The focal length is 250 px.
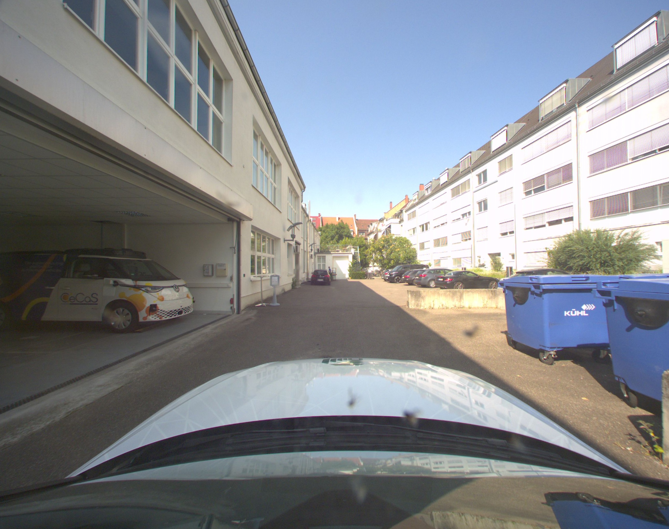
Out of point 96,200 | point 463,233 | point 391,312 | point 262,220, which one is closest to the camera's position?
point 96,200

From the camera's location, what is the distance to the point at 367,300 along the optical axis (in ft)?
37.7

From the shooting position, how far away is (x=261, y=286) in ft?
35.7

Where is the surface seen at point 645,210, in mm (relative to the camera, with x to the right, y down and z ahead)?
(17235, -2934, 14085)

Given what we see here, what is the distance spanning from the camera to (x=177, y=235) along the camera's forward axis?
8500mm

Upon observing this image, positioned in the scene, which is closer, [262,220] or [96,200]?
[96,200]

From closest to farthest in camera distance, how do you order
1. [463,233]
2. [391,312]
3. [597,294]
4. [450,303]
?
[597,294], [391,312], [450,303], [463,233]

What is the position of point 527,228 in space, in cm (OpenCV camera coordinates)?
(1637, -294, 2175)

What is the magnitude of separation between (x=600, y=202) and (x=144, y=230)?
24952mm

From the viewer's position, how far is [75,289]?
5931 mm

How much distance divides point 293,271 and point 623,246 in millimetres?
17852

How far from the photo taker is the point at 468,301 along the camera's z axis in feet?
29.3

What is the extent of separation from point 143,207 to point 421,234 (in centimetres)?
4154

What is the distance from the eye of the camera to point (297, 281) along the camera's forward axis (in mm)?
21057

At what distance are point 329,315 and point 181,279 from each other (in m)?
4.59

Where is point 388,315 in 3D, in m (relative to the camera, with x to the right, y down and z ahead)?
(1.53, 1.60, 7.77)

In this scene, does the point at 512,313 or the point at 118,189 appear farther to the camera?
the point at 118,189

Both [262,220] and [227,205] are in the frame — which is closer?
[227,205]

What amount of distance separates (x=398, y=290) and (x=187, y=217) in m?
13.2

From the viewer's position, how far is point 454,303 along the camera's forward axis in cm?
892

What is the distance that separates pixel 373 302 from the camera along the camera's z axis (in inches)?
412

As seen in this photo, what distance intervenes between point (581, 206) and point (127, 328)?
25.0m

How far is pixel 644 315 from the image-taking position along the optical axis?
235cm
